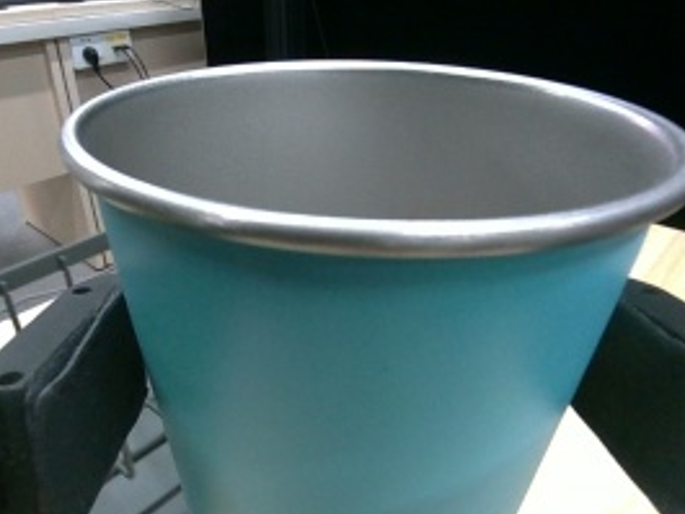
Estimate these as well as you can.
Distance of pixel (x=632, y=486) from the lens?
about 10.2 inches
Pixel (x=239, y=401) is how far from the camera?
about 2.5 inches
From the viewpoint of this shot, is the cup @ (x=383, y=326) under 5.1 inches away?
yep
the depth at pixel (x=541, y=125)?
about 4.0 inches
